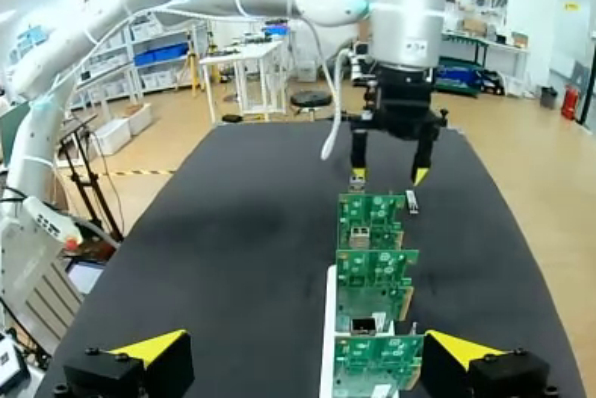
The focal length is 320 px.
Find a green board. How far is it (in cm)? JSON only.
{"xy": [371, 226], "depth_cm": 32.2}
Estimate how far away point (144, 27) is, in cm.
330.1
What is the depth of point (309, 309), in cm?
37.6
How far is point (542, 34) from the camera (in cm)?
300.7
